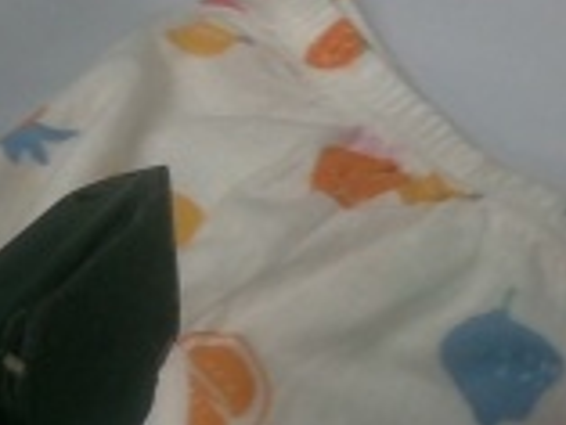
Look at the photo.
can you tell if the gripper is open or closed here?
Can't tell from this view
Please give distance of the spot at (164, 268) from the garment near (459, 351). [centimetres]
Straight line: 11 cm.
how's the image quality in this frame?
It's dim and blurry, with little fine detail.
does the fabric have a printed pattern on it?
Yes, the fabric has a colorful print on it.
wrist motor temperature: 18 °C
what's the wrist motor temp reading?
The wrist motor temperature reads 18 °C.
